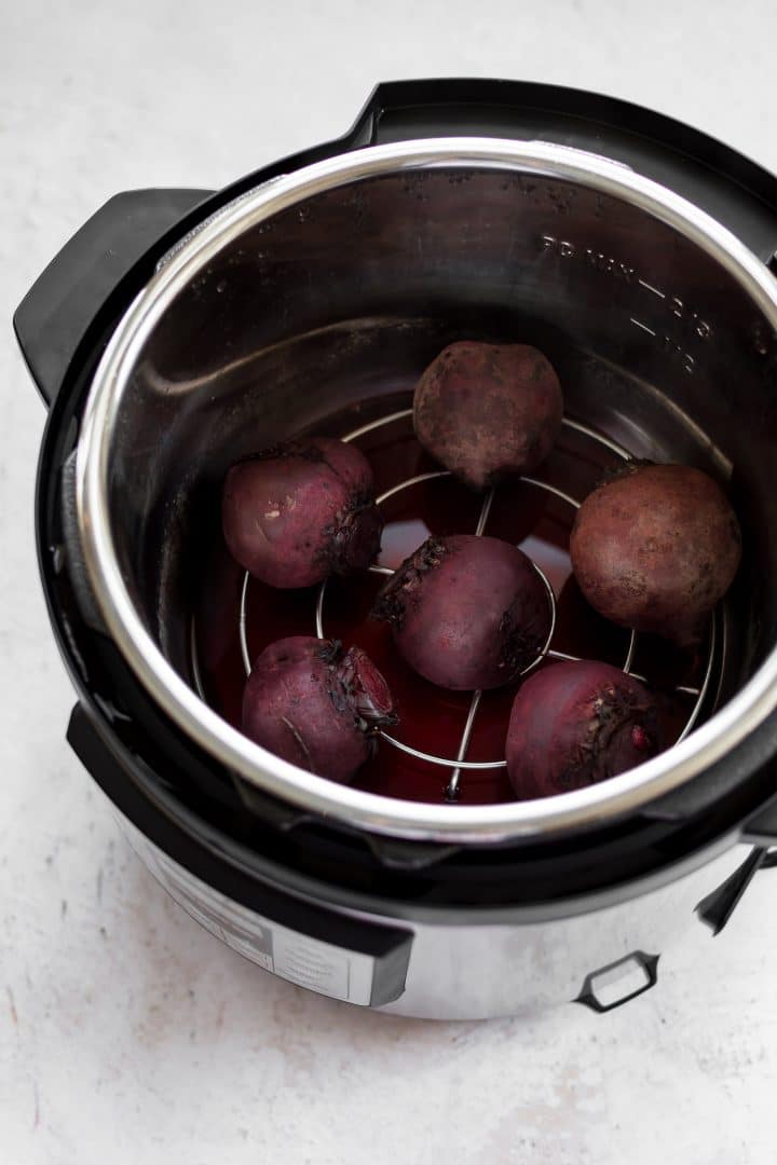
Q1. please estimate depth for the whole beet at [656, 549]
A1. About 24.9 in

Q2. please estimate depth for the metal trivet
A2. About 26.4 in

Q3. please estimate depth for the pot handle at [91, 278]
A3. About 24.7 in

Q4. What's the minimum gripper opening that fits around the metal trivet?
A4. About 7.3 in

